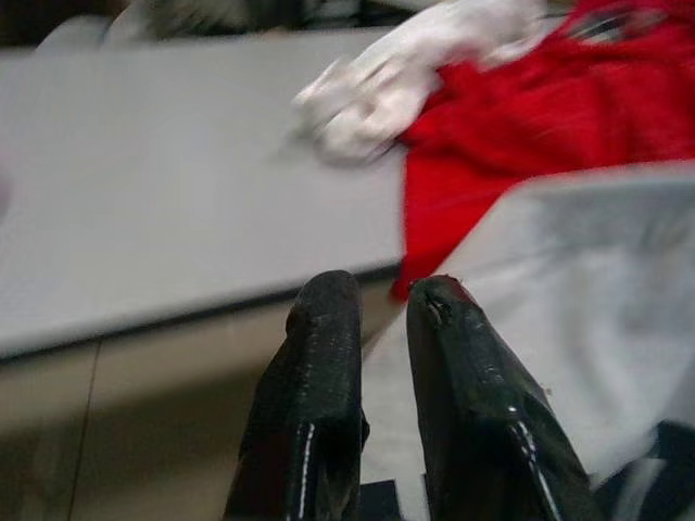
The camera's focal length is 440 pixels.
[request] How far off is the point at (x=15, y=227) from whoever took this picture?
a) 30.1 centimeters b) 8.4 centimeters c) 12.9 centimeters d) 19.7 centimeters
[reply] a
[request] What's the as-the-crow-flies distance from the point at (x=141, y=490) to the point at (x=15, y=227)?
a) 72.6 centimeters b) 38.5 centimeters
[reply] a
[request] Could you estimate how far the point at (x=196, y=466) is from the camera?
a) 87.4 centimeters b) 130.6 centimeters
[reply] a
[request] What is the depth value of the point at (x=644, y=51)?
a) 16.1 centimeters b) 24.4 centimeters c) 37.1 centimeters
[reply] c
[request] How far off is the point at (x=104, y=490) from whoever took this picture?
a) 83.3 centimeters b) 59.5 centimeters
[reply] a
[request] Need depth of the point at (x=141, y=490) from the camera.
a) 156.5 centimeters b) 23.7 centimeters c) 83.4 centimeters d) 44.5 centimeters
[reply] c
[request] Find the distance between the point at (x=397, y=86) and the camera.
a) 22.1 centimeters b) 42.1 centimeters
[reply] b
